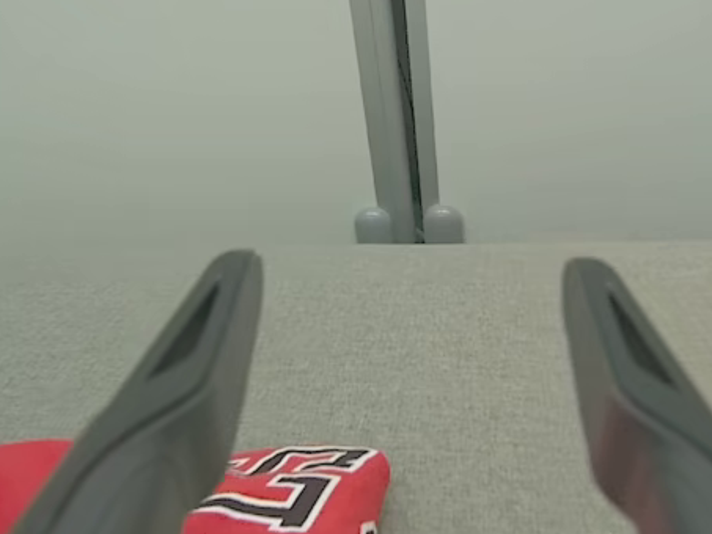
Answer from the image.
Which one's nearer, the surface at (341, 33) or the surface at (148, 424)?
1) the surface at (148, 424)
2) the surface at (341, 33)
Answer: 1) the surface at (148, 424)
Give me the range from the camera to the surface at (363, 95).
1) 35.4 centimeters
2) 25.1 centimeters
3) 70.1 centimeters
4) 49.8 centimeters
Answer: 3) 70.1 centimeters
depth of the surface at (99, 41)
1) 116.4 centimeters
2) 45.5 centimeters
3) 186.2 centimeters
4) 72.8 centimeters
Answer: 4) 72.8 centimeters
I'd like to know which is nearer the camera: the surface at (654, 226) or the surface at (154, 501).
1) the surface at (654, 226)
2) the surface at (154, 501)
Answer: 2) the surface at (154, 501)
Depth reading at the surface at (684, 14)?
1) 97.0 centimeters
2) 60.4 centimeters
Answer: 2) 60.4 centimeters
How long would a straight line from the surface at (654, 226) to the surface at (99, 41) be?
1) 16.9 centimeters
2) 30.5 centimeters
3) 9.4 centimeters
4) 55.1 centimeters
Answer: 4) 55.1 centimeters
